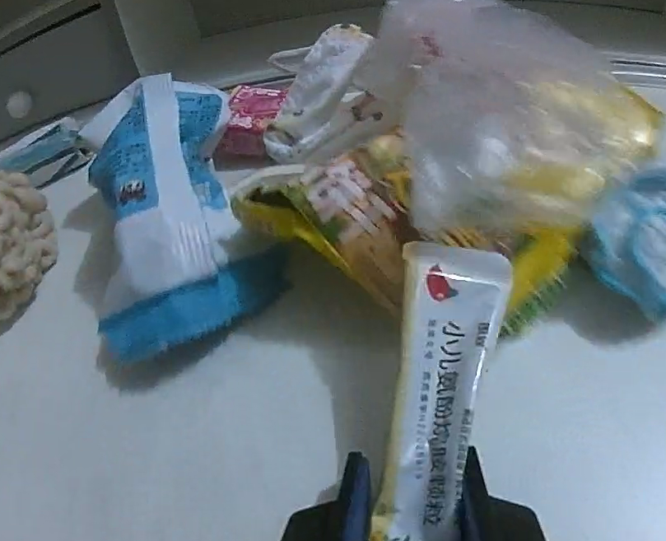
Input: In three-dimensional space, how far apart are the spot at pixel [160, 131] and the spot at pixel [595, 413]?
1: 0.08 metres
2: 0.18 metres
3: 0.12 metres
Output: 2
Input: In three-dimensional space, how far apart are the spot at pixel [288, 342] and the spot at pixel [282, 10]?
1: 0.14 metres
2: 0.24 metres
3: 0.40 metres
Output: 3
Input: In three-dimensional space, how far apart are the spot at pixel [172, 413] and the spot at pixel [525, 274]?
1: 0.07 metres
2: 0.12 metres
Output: 2
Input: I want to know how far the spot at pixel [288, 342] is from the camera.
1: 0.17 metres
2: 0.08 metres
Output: 1
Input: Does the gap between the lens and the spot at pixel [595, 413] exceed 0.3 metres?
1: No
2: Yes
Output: 1
